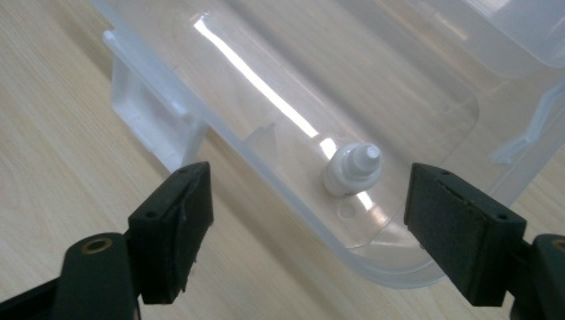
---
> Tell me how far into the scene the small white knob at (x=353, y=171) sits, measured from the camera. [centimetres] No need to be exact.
16 cm
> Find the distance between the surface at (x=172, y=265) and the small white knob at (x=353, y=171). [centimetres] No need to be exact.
11 cm
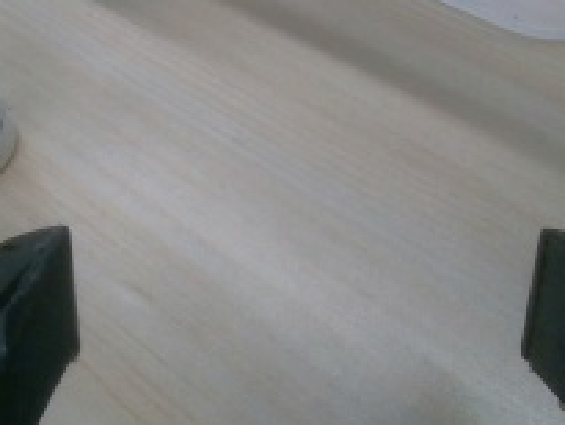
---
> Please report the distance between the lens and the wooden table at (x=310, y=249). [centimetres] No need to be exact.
14 cm
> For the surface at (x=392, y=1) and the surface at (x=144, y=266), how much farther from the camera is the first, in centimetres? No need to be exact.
4 cm
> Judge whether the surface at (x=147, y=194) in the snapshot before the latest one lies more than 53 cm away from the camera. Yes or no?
no
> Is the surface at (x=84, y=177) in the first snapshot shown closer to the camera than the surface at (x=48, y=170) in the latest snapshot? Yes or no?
no
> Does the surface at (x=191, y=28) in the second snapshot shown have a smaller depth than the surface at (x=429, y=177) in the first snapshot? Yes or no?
no
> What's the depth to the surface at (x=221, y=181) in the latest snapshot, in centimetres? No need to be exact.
15 cm
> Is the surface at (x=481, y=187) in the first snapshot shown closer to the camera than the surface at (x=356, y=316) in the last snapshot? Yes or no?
no
